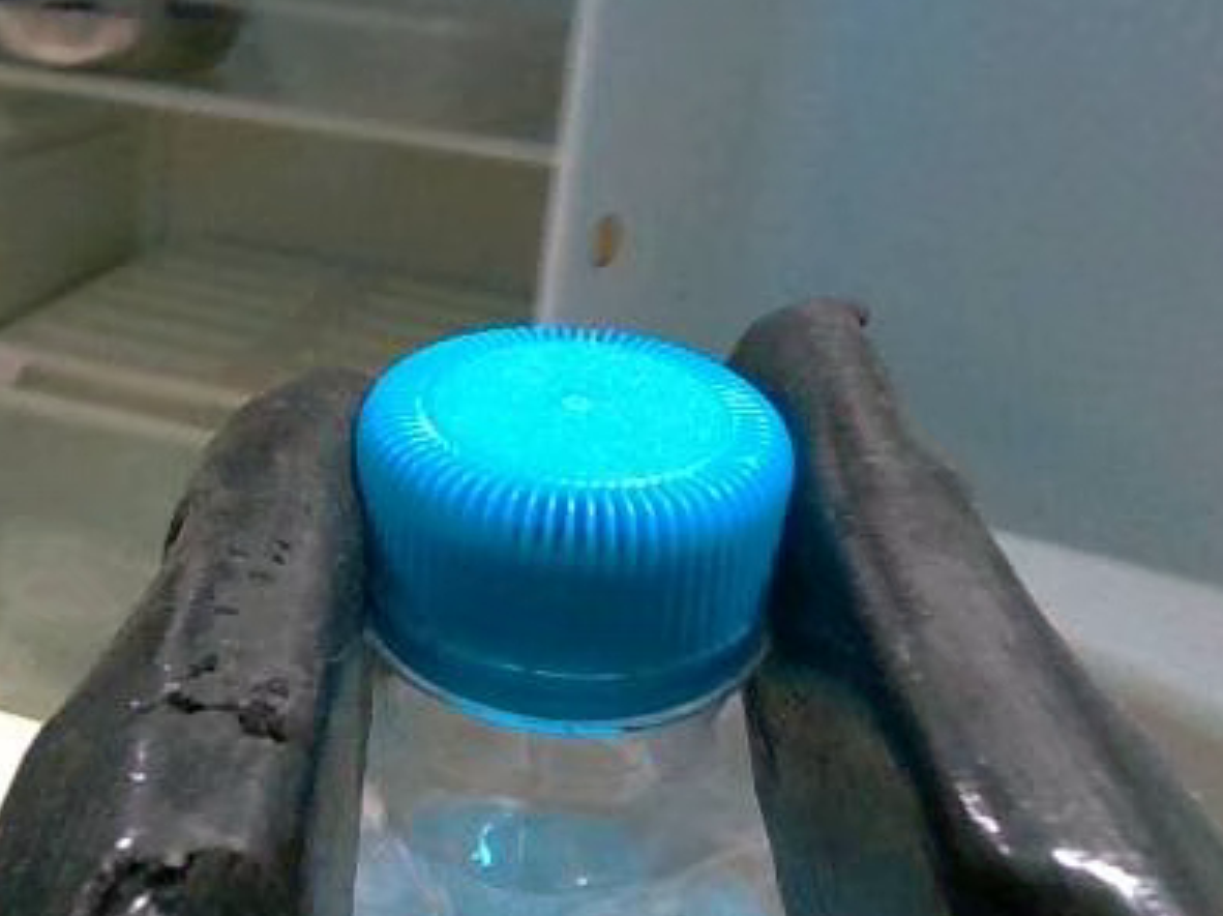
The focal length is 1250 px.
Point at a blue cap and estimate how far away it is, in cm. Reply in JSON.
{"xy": [572, 501], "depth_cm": 7.2}
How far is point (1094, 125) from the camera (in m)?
0.322
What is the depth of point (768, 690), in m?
0.084
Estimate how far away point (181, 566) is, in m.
0.071
